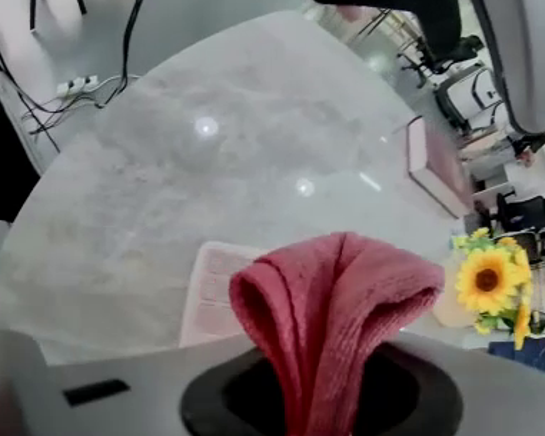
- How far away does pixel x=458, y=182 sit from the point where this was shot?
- I'd say 13.9in.
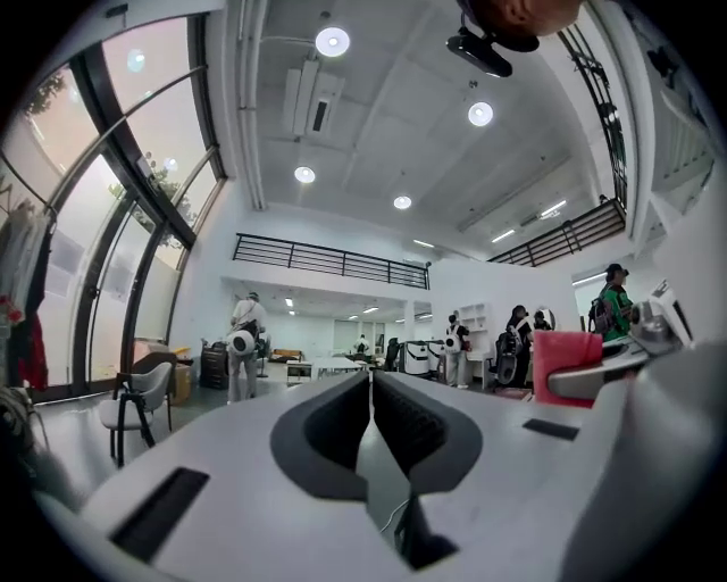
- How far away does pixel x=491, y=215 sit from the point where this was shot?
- I'd say 197.9in.
